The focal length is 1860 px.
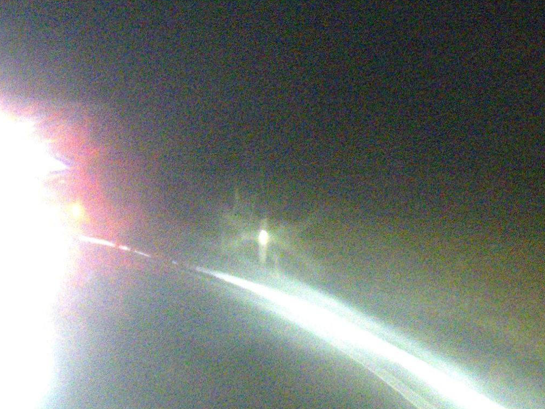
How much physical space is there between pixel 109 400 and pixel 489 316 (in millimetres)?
8154

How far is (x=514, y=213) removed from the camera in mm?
28499

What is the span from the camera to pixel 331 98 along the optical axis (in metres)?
46.8

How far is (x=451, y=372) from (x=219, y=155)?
46.1 metres

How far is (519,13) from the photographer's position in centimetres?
3159

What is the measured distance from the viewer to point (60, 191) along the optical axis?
49642 mm

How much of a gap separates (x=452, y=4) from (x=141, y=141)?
40.9m

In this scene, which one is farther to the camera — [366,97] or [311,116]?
[311,116]

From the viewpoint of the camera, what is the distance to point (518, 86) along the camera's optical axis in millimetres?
30499

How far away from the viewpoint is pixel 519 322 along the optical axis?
790 inches

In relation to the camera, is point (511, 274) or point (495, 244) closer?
point (511, 274)

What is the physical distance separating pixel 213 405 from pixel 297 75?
36742mm

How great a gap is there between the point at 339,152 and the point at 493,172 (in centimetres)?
1313

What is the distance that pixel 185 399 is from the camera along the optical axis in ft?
47.9

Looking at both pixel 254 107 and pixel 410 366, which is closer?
pixel 410 366

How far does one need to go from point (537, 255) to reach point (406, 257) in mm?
5848

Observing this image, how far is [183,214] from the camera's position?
56.8m

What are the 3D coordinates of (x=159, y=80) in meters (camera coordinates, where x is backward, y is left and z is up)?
(-73.04, 4.45, 4.84)

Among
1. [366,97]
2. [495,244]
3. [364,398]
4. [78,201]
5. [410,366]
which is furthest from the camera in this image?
[78,201]

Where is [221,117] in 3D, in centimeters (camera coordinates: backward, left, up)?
(-6197, 171, 287)

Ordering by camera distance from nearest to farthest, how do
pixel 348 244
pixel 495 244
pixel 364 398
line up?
pixel 364 398, pixel 495 244, pixel 348 244

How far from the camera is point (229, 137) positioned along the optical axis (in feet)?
201

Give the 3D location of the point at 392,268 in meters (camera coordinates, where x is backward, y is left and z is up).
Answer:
(-28.92, -1.87, -0.98)
